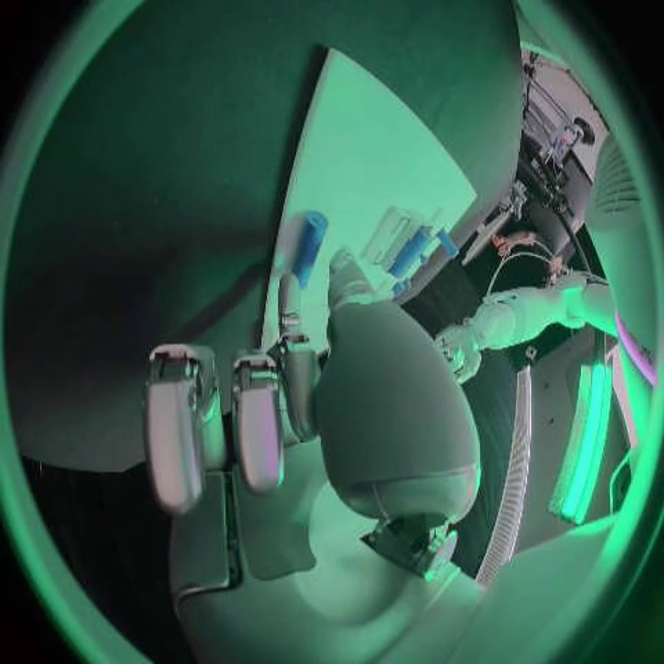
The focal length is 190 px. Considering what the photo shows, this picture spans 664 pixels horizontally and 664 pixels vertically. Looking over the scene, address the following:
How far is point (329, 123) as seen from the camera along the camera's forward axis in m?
0.07

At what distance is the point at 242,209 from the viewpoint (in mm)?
85

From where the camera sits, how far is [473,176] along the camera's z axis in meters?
0.19

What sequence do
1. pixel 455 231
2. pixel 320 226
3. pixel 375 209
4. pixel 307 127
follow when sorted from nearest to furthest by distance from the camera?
pixel 307 127 < pixel 320 226 < pixel 375 209 < pixel 455 231

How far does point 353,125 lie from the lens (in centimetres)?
7.6

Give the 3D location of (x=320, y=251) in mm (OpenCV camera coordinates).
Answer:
(-6, -54, 149)

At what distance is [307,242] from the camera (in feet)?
0.36

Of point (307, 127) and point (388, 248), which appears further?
point (388, 248)

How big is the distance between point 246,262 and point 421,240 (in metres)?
0.18

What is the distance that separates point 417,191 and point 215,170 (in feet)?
0.59

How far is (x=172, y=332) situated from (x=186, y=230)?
0.07 meters

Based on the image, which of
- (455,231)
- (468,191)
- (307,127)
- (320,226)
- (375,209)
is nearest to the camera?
(307,127)

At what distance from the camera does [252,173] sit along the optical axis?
73 millimetres

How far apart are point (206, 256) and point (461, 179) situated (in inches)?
11.72

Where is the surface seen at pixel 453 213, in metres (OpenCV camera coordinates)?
(0.222, -0.167, 0.259)

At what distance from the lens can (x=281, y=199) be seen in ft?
0.31

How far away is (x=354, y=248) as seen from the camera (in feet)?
0.58

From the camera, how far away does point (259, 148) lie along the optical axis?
66 mm

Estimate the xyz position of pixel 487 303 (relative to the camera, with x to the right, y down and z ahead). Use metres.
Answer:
(0.404, -0.057, 0.363)

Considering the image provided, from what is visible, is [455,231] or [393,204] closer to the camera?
[393,204]

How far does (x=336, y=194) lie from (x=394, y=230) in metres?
0.08

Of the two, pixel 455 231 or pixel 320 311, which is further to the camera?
pixel 455 231

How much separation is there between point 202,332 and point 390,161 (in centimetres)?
18.1
